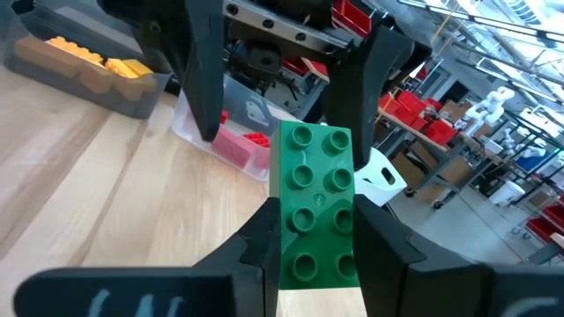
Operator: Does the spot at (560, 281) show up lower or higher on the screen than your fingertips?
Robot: The spot at (560, 281) is lower in the frame.
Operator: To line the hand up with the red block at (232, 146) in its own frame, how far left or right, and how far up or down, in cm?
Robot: Go 8.6cm to the left and 7.1cm down.
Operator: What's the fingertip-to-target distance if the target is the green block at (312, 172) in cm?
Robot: Around 1.7cm, I'd say.
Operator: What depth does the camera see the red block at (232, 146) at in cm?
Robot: Around 41.6cm.
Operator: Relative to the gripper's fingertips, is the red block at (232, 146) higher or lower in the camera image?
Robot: In the camera image, the red block at (232, 146) appears higher than the gripper's fingertips.
